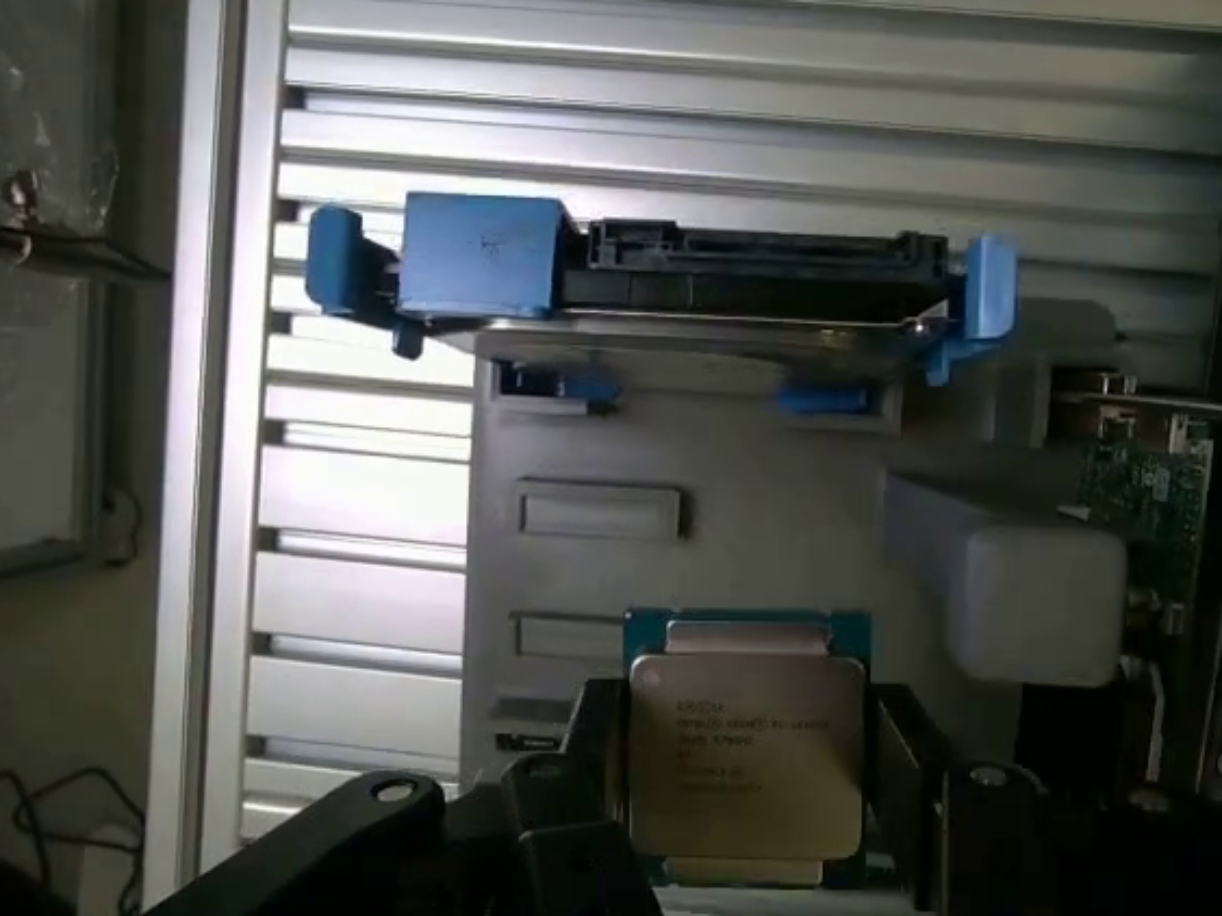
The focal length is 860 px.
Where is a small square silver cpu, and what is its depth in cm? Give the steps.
Pixel: (745, 743)
Edge pixels: (744, 857), (747, 653)
Size in pixels = √((747 - 744)² + (857 - 653)²) = 204 px
True size ≈ 3.2 cm
Depth = focal length · true size / size in pixels = 860 · 3.2 / 204 = 13.5 cm
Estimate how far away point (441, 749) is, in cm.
31.3
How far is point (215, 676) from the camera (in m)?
0.319
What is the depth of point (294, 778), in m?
0.319
